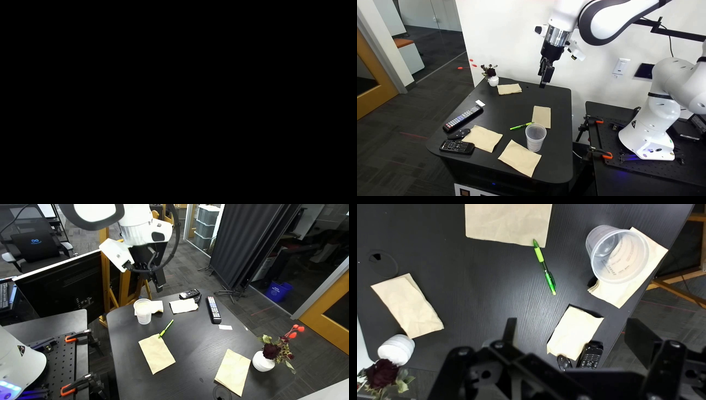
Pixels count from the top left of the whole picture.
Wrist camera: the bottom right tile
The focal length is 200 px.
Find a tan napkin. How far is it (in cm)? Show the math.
Position in the image: (507, 222)
Edges: (465, 225), (548, 225)
Size in pixels = 548 - 465 = 83 px
Actual size ~ 17.0 cm
Distance = focal length * actual size / size in pixels = 200 * 17.0 / 83 = 41.0 cm
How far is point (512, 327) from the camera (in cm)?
13.9
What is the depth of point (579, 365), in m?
0.611
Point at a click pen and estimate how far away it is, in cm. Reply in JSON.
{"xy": [544, 266], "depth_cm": 44.8}
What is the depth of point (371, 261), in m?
0.453
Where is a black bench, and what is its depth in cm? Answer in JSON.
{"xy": [488, 271], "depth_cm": 46.2}
